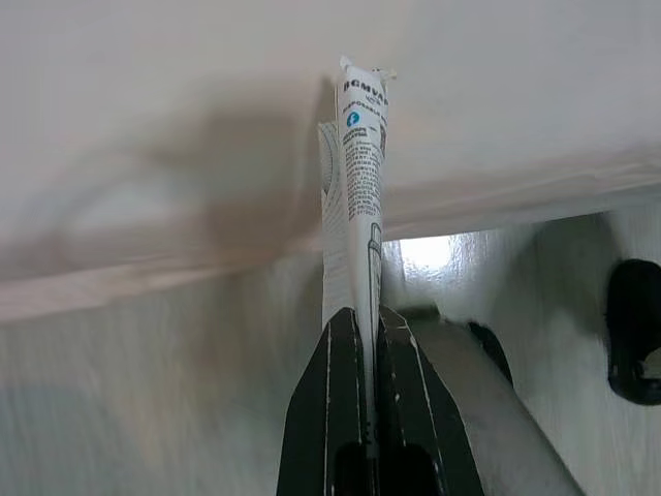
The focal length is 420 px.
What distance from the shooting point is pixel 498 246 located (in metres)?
0.580

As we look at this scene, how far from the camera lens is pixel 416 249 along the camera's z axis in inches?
23.76

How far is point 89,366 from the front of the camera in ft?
2.192

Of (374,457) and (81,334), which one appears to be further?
(81,334)

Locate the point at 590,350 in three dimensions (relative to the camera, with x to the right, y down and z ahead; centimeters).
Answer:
(36.0, 14.6, 58.4)

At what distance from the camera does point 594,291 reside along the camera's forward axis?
0.582 meters

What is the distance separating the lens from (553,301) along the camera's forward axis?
58.4 cm

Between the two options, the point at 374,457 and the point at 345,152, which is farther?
the point at 345,152

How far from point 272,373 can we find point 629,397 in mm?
506

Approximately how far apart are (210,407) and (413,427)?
663mm

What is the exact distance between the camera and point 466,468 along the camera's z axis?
0.204ft

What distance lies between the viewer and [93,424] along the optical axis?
2.246 feet

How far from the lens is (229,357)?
2.116 ft

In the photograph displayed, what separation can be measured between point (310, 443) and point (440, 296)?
1.822ft

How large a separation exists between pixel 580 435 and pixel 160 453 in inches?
25.40

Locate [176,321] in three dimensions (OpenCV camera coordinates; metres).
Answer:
(-0.241, 0.116, 0.644)

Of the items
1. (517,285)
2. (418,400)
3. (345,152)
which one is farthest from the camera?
(517,285)

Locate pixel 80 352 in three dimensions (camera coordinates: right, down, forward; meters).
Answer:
(-0.403, 0.170, 0.666)

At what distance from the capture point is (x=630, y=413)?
0.594 m

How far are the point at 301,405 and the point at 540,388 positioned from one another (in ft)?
2.054

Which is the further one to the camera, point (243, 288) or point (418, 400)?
point (243, 288)

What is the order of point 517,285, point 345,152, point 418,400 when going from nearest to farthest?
point 418,400 < point 345,152 < point 517,285

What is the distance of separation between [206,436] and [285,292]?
27.4 cm
